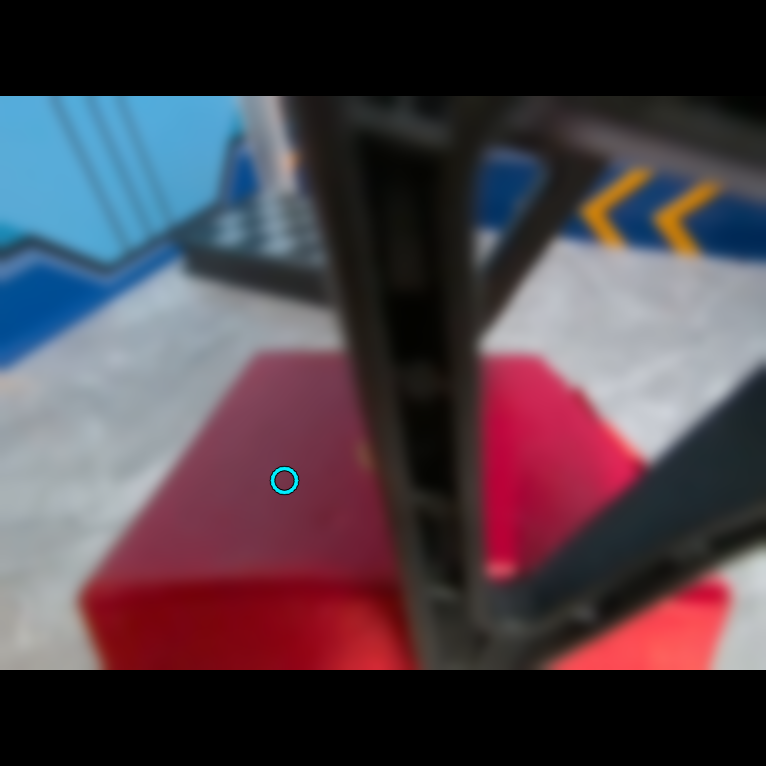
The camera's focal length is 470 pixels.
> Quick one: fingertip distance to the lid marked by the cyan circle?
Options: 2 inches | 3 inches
2 inches
